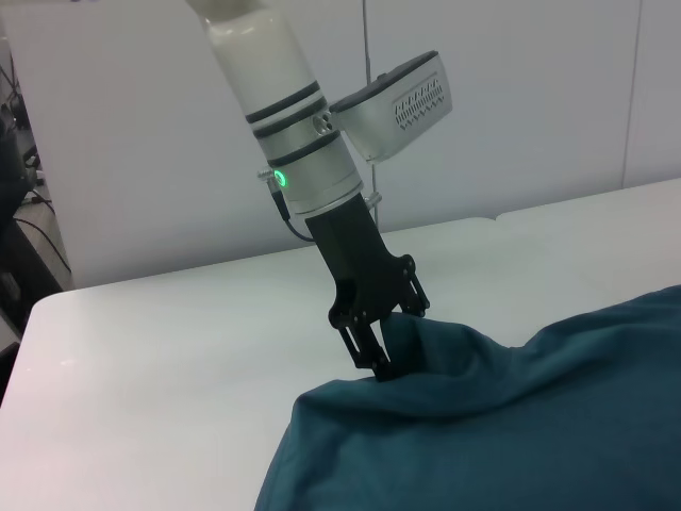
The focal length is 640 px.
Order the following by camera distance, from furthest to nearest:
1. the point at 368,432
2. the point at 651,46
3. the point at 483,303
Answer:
the point at 651,46, the point at 483,303, the point at 368,432

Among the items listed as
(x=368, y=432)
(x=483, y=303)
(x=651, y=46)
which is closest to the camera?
(x=368, y=432)

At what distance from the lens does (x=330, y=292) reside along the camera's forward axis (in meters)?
0.727

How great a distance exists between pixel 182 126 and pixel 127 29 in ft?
0.384

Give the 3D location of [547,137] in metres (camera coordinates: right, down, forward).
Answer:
(0.272, -0.162, 0.880)

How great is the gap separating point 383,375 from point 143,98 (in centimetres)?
42.9

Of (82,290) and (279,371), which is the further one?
(82,290)

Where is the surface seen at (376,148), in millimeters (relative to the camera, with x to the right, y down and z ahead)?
(21, -77, 456)

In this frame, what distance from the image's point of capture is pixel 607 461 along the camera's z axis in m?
0.445

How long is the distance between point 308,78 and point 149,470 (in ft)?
1.026

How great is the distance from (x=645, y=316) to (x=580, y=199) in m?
0.344

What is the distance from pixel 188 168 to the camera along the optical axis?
78.1 centimetres

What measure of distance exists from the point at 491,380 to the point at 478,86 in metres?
0.429

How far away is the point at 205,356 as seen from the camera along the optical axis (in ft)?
2.055

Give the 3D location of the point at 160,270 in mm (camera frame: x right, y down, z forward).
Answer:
(-240, 17, 831)

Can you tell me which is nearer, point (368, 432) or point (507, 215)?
point (368, 432)

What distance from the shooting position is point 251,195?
2.668ft

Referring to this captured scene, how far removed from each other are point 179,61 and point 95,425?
40.5cm

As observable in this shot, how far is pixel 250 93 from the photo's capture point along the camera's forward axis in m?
0.439

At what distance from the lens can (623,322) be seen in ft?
1.993

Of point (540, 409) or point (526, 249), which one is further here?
point (526, 249)

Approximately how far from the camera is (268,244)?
0.848 meters

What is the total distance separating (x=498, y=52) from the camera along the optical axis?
80.9 centimetres
